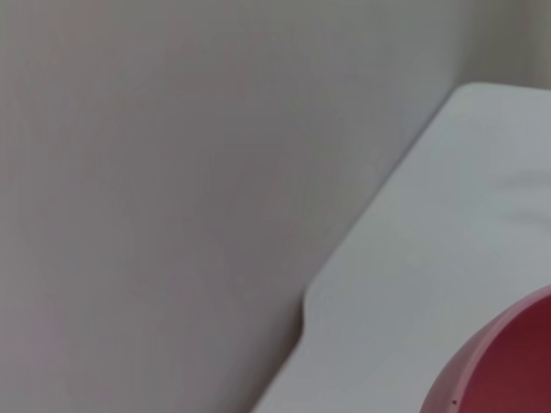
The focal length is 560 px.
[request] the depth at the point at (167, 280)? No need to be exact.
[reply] The camera sees the point at (167, 280) at a depth of 33cm.
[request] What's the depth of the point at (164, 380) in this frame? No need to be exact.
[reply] In this image, the depth of the point at (164, 380) is roughly 35cm.
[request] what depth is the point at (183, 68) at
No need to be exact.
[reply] The point at (183, 68) lies at roughly 31cm from the camera.
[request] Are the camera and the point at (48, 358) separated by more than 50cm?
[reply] no
